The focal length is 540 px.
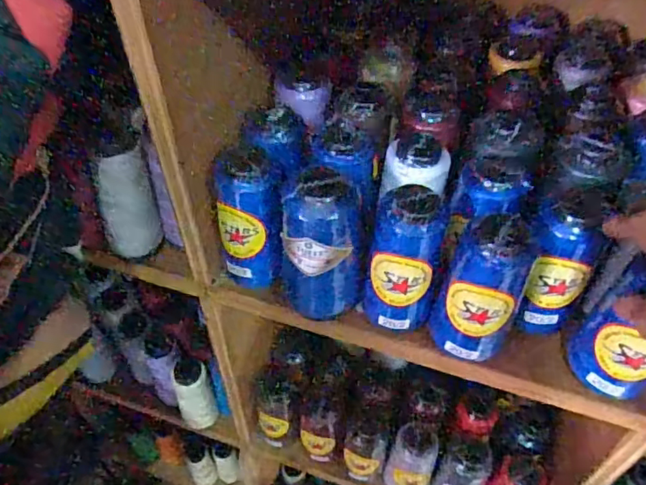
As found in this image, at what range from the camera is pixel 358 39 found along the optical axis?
17.72 inches

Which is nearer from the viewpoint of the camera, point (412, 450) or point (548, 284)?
point (548, 284)

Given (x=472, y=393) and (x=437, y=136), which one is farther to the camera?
(x=472, y=393)

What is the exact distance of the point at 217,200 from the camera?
0.373 metres

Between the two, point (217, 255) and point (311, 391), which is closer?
point (217, 255)

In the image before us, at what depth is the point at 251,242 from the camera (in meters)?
0.382

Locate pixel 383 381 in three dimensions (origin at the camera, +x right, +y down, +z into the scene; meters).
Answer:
(0.068, 0.156, 0.610)

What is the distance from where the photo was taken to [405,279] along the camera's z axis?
0.355 metres

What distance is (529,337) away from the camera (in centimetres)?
38.5

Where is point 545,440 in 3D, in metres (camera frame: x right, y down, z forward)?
(0.231, 0.205, 0.565)

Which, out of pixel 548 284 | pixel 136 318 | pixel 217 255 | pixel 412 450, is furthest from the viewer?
pixel 136 318

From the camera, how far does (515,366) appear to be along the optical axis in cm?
39.4

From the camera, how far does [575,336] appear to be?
366 millimetres

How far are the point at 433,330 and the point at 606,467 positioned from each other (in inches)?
7.53

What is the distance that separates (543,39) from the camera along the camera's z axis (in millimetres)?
474

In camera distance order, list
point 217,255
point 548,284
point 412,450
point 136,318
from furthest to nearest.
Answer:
point 136,318 > point 412,450 > point 217,255 > point 548,284

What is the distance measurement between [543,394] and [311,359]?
285 mm

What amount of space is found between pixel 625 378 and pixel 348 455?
35.4 cm

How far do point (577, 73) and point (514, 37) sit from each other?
0.067m

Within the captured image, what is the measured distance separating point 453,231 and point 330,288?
99 millimetres

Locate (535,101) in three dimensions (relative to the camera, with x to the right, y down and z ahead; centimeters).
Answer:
(16.1, -10.7, 41.3)

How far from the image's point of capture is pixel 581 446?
0.549m

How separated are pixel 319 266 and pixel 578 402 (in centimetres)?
20.8
